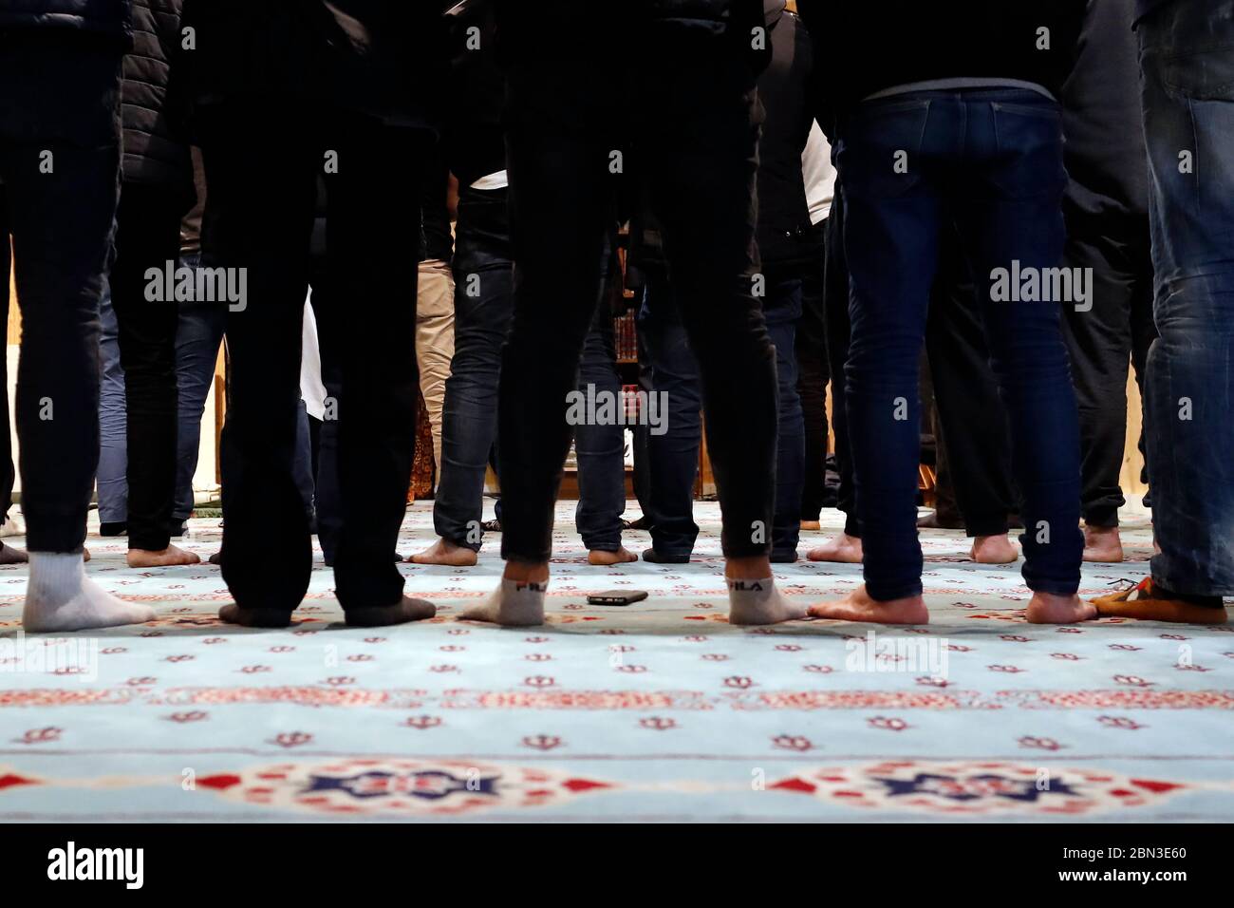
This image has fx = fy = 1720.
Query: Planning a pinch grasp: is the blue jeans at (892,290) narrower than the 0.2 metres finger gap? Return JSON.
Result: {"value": false}
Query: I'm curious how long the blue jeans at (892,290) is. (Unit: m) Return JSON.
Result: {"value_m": 1.0}
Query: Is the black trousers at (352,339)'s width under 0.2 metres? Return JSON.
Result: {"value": false}
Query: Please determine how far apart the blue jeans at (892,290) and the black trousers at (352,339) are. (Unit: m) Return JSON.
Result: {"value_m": 1.1}
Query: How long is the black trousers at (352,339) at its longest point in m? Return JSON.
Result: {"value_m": 1.0}
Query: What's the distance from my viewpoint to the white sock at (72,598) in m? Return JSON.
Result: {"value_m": 3.3}
